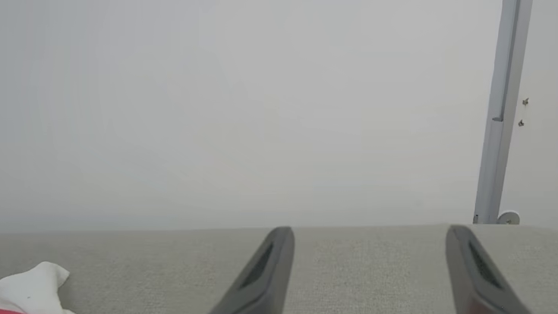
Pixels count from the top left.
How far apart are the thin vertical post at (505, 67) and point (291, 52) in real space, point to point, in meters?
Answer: 0.333 meters
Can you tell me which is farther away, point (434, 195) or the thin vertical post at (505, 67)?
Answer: point (434, 195)
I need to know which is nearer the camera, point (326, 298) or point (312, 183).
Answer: point (326, 298)
